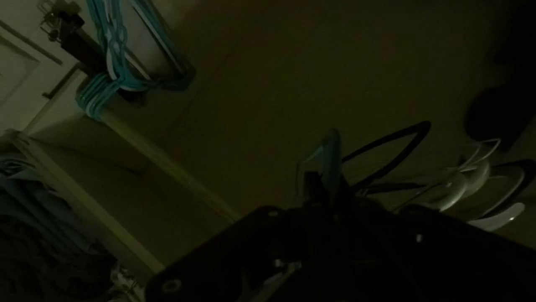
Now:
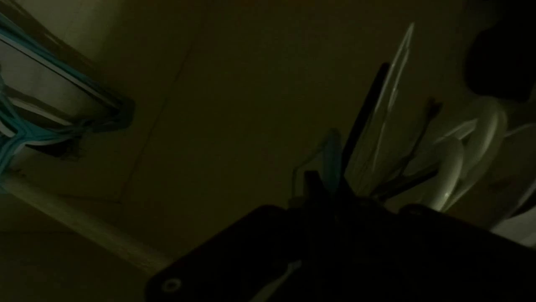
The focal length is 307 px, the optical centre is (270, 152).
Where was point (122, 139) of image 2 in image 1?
[172, 99]
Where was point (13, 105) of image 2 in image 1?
[124, 57]
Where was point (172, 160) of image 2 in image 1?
[207, 126]
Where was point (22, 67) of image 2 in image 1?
[134, 28]
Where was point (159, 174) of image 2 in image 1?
[193, 135]
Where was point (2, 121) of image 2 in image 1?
[113, 67]
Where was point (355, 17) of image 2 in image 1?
[390, 47]
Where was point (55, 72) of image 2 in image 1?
[152, 36]
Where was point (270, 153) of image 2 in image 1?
[291, 141]
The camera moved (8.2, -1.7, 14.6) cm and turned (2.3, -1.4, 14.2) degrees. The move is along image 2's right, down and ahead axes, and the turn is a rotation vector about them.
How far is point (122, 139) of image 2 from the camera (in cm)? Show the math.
Same point in image 1: (172, 99)
Lens distortion: small
Without the rotation = (172, 99) rotated by (-2.3, 1.4, -14.2) degrees = (172, 136)
Shift in x = 172 - 122 = 50 px
Pixels from centre = 172 - 270 = -98 px
Depth = (focal length * move right - pixels from centre * move ahead) / shift = (307 * 8.2 - (-98) * 14.6) / 50 = (2517.4 - (-1430.8)) / 50 = 3948.2 / 50 = 79.0 cm
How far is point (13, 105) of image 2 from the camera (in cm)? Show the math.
Same point in image 1: (124, 57)
Lens distortion: small
Without the rotation = (124, 57) rotated by (-2.3, 1.4, -14.2) degrees = (117, 108)
Shift in x = 117 - 13 = 104 px
Pixels from centre = 117 - 270 = -153 px
Depth = (focal length * move right - pixels from centre * move ahead) / shift = (307 * 8.2 - (-153) * 14.6) / 104 = (2517.4 - (-2233.8)) / 104 = 4751.2 / 104 = 45.7 cm
